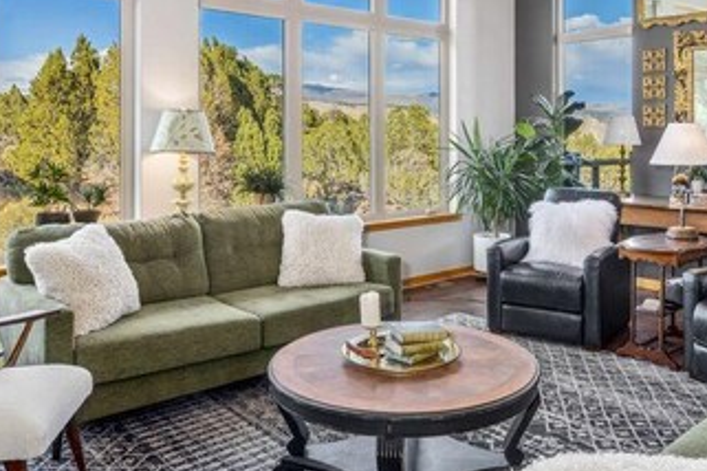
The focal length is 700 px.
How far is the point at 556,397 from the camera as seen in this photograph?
11.7ft

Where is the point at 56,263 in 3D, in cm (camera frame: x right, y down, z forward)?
(-131, 11, 329)

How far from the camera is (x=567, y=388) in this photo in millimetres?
3682

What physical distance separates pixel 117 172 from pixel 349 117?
6.41 ft

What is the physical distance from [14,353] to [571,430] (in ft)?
7.77

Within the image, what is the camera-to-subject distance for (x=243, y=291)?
13.6 feet

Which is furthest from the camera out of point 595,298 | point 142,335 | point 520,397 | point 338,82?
point 338,82

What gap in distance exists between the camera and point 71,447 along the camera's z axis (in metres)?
2.95

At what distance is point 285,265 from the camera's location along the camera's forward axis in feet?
13.9

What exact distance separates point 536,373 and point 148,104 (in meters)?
3.10

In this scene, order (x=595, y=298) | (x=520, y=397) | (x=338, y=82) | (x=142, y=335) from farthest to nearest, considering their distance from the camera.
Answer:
(x=338, y=82), (x=595, y=298), (x=142, y=335), (x=520, y=397)

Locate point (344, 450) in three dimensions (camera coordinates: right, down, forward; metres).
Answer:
(-0.02, 0.83, 2.91)

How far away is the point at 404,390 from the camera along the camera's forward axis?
2.48m

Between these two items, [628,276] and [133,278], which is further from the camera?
[628,276]

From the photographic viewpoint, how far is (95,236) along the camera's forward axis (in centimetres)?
361

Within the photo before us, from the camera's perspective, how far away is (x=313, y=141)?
5.59 m

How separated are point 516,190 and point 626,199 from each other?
885 millimetres

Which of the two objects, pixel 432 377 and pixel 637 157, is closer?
pixel 432 377

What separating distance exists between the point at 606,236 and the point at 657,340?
2.29ft

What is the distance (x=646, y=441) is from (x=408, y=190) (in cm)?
349

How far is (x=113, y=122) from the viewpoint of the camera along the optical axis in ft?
15.1

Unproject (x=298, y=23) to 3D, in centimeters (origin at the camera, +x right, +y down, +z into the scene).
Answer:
(-42, -166, 536)

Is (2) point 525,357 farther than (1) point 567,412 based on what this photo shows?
No
